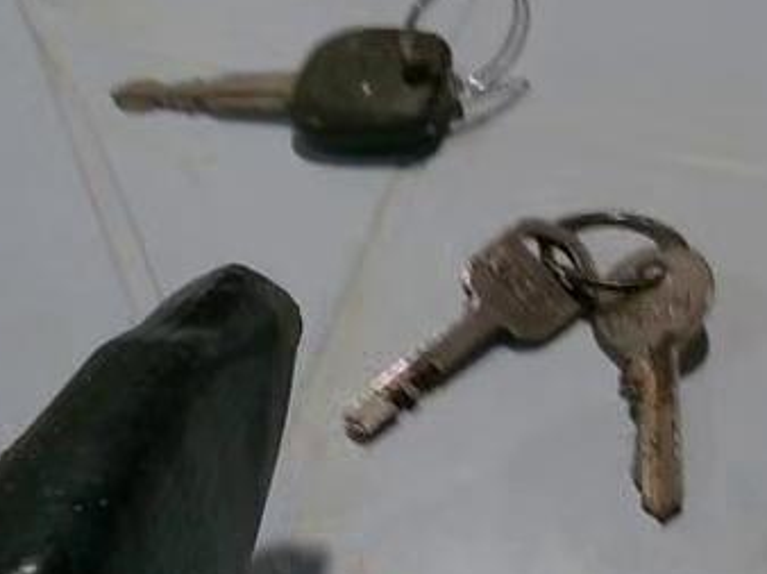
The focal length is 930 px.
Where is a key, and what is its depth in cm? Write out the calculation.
Pixel: (520, 307)
Endpoints: (345, 423), (581, 246)
Apparent span = sqrt((581 - 345)^2 + (423 - 246)^2) = 295 px
True span ≈ 5.2 cm
Distance from the camera = focal length * true span / apparent span = 930 * 5.2 / 295 = 16.4 cm
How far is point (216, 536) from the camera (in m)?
0.08
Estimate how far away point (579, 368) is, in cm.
15.3
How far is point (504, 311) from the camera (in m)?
0.16
